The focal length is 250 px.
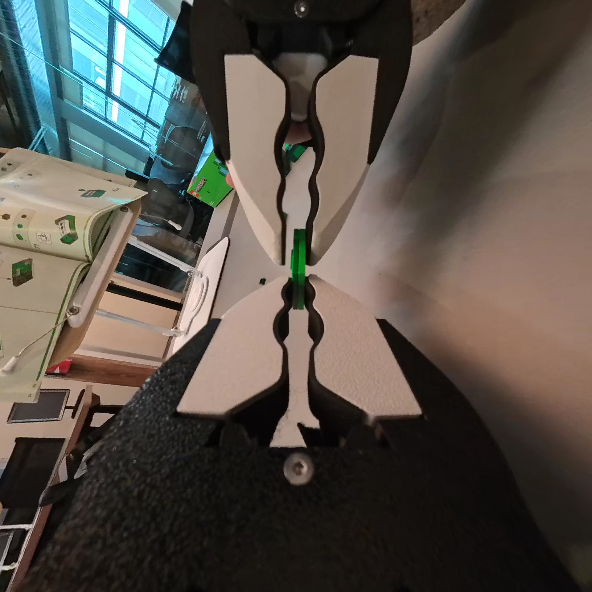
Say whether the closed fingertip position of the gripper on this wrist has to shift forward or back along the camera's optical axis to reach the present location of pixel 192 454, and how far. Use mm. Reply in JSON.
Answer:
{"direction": "back", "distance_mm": 92}

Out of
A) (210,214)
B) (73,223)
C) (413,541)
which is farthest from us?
(210,214)

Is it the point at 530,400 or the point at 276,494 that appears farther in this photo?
the point at 530,400

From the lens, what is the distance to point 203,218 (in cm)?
313.0

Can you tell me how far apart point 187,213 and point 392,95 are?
3331mm

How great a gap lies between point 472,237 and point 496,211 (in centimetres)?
1.5

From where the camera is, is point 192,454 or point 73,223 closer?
point 192,454

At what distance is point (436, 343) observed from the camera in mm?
125

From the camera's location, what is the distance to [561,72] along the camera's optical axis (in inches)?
4.77

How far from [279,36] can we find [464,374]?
169 mm

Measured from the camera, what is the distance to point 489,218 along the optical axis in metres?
0.125

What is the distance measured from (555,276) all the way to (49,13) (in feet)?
20.728

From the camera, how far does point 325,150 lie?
0.113 meters

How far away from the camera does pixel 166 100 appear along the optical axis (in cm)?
454.5

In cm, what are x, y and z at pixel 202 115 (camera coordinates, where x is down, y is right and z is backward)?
(-249.9, -129.7, -343.2)

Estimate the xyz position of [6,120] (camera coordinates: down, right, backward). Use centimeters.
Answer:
(-283.0, -466.4, -400.3)

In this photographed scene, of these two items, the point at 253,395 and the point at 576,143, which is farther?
the point at 576,143

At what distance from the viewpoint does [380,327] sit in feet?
0.302

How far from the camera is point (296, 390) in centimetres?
19.3

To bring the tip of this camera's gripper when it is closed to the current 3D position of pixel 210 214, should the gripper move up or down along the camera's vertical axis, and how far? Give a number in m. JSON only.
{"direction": "up", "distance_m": 1.058}

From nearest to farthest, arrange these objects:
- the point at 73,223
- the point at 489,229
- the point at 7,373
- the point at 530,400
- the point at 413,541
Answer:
the point at 413,541, the point at 530,400, the point at 489,229, the point at 7,373, the point at 73,223

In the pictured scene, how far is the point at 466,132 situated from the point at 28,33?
566.7 cm

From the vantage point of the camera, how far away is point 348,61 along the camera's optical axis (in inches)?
4.15

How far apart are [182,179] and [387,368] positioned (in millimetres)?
4070

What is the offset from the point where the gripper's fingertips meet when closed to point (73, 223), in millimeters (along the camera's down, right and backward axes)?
(-89, -300, -190)

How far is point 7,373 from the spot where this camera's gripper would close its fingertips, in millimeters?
376

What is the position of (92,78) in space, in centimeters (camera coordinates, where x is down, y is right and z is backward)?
(-386.5, -362.4, -441.3)
